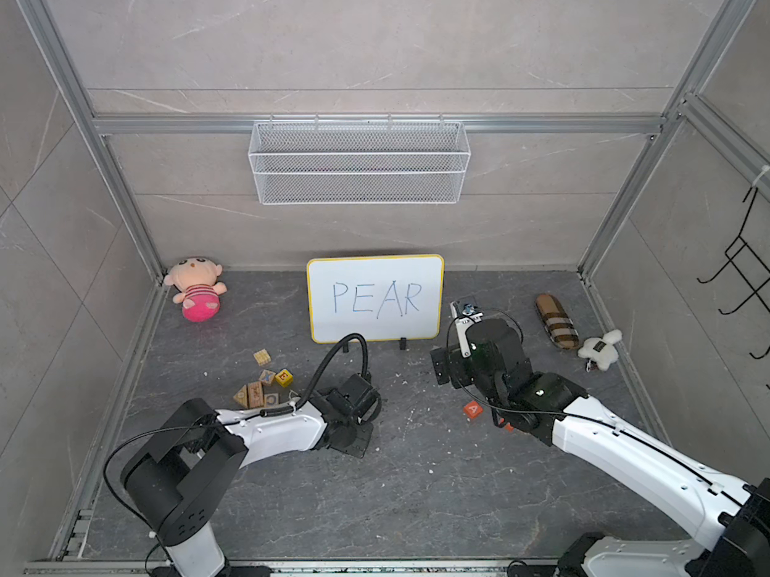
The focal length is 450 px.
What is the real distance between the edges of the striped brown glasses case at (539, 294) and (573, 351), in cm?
16.7
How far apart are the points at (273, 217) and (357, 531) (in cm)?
74.3
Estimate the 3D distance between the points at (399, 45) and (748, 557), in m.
0.870
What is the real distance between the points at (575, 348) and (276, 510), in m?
0.752
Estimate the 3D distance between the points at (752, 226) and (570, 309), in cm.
43.2
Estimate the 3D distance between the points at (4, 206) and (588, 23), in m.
1.051
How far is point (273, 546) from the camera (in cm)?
80.0
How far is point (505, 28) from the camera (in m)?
0.811
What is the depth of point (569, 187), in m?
1.077
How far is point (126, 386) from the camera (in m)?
1.052
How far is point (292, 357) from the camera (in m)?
1.057
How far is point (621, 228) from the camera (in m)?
1.136
